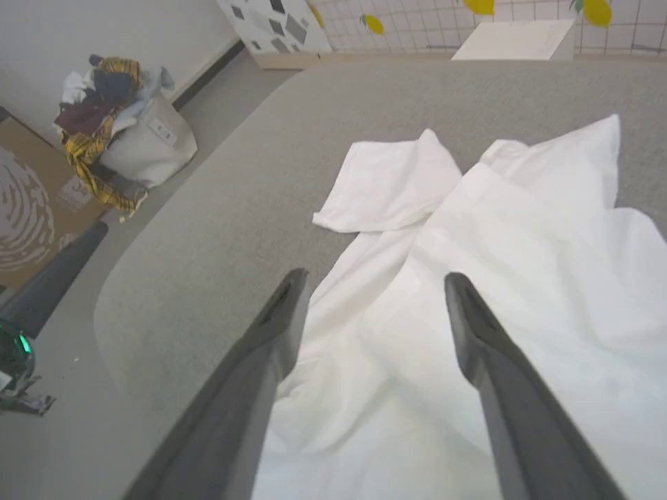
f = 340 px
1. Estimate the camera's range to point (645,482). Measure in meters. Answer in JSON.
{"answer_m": 0.122}
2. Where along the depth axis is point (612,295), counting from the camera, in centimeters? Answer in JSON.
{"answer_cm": 15.3}
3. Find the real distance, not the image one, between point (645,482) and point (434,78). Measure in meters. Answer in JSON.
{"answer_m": 0.319}
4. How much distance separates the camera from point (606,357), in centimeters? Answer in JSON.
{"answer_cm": 14.7}
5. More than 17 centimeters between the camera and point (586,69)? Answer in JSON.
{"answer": true}
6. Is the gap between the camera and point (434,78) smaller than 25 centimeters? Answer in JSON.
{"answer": false}
